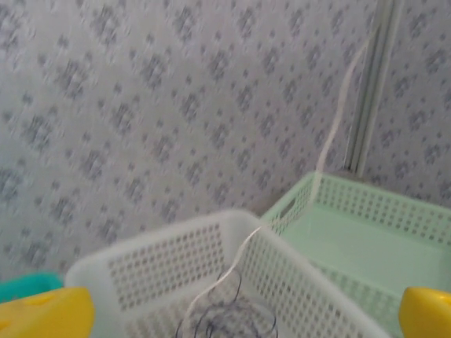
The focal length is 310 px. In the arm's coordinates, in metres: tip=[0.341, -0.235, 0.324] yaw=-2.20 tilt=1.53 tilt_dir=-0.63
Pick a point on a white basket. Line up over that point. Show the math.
White basket: pixel (144, 281)
Spot straight below the gripper: below the image
Gap right in the image: about -0.137 m
Gap up in the image: about 0.255 m
Image right, in the arm's axes = (cos(yaw), sin(yaw)) = (cos(-2.20), sin(-2.20)) = (-0.589, -0.808)
Image up, in the arm's axes = (-sin(yaw), cos(yaw)) = (0.808, -0.589)
Move = gap right * image right + gap up * image up = -0.137 * (-0.589, -0.808) + 0.255 * (0.808, -0.589) = (0.287, -0.039) m
New position = tip + move = (0.341, -0.235) + (0.287, -0.039) = (0.628, -0.274) m
Distance to move = sqrt(0.287^2 + (-0.039)^2) = 0.290 m
Already lined up (within 0.02 m)? 0.290 >= 0.02, so no
